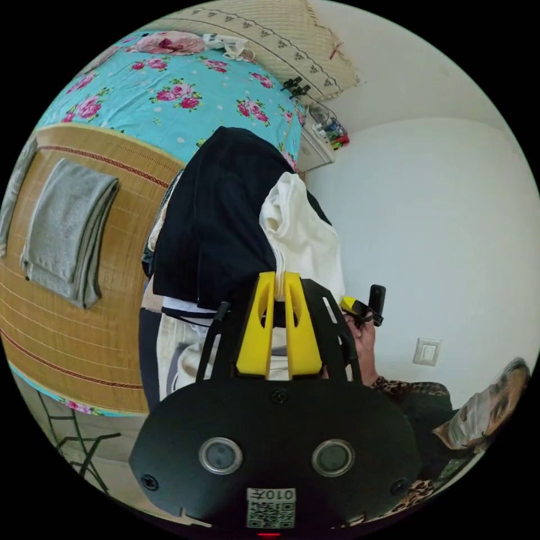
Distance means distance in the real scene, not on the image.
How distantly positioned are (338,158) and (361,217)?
73.3 centimetres

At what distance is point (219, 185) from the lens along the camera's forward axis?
144 millimetres

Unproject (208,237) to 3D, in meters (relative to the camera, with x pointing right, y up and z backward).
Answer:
(-0.058, 0.035, -0.137)

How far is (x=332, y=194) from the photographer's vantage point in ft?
3.950

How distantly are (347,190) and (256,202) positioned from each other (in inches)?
50.41

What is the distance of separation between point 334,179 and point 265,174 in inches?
54.90

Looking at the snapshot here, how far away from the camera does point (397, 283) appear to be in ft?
2.523

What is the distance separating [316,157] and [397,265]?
1.202 m

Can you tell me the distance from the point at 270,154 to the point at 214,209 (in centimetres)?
12.0

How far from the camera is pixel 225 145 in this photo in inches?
5.48

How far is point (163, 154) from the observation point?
30.1 cm

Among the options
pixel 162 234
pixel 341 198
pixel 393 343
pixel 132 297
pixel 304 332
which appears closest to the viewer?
pixel 304 332

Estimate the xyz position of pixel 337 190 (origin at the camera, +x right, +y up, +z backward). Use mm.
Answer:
(564, 726, -1173)

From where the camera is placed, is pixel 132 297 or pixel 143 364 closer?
pixel 143 364

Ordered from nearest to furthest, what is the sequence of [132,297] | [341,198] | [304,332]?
[304,332] < [132,297] < [341,198]

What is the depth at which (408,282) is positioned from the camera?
28.25 inches

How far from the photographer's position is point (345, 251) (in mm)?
1061

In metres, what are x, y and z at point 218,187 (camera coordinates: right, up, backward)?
(-0.055, 0.091, -0.144)

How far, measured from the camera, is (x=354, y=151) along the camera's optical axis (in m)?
1.076

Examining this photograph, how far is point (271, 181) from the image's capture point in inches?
7.21

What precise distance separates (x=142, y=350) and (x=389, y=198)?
4.528ft

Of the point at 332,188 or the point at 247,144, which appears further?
the point at 332,188

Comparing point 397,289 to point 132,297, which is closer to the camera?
point 132,297
